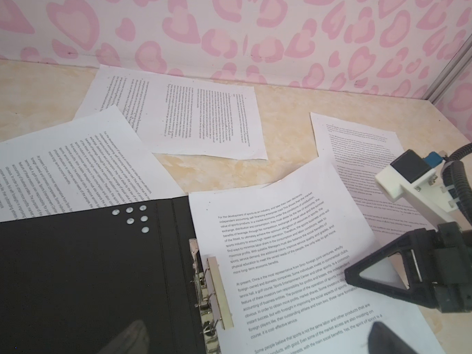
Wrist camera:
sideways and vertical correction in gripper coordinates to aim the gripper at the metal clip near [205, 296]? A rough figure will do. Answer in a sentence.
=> The gripper should go 0.05 m to the left and 0.10 m down.
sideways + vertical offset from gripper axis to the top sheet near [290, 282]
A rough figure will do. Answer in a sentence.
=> To center the top sheet near [290, 282] on the tool axis, the gripper moves 0.04 m to the right and 0.12 m down.
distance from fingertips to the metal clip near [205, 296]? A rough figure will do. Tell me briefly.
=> Something like 0.16 m.
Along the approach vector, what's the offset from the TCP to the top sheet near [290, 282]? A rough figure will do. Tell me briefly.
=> 0.14 m forward.
